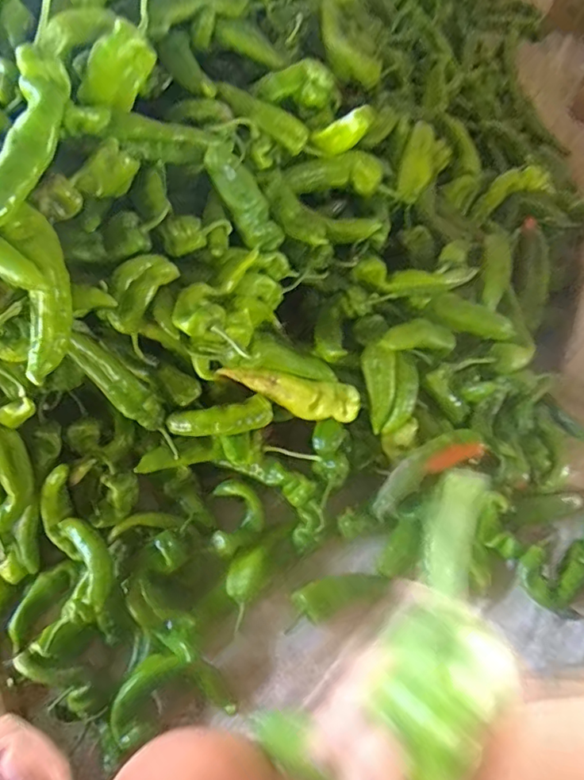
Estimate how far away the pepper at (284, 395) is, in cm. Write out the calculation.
Opposite edges: (217, 373), (360, 398)
True span ~ 19.4 cm
Span in the image = sqrt((360 - 217)**2 + (398 - 373)**2) = 145 px
Focal length ~ 540 px
Distance from the camera = focal length * true span / span in the image = 540 * 19.4 / 145 = 72.2 cm
